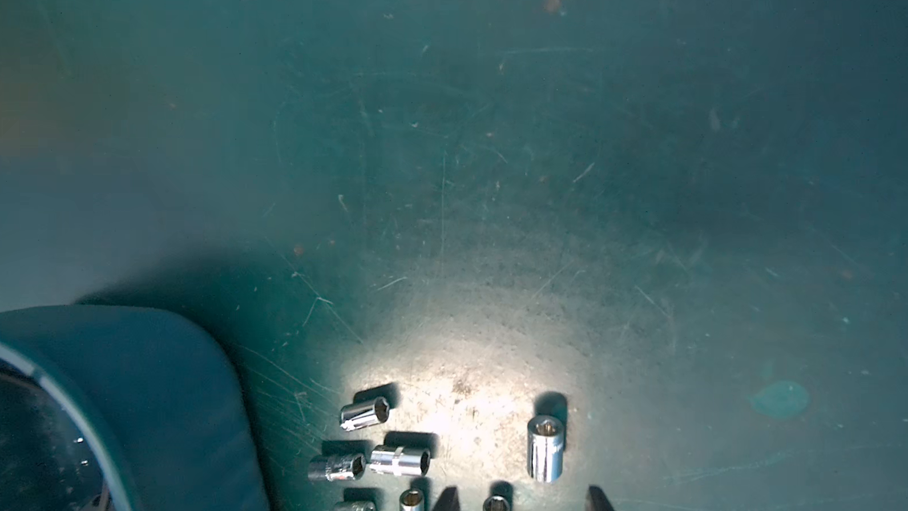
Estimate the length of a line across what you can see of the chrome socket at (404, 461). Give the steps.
Real span ≈ 2.9 cm
Opposite edges: (369, 458), (428, 464)
Span in pixels = √((428 − 369)² + (464 − 458)²) = 59 px
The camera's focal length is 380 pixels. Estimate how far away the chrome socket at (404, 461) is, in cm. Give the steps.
Depth = focal length × real span / span in pixels = 380 × 2.9 / 59 = 18.7 cm
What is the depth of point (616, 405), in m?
0.16
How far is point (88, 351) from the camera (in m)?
0.15
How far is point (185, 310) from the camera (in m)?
0.19
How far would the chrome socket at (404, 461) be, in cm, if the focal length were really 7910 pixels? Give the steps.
Depth = focal length × real span / span in pixels = 7910 × 2.9 / 59 = 388.8 cm
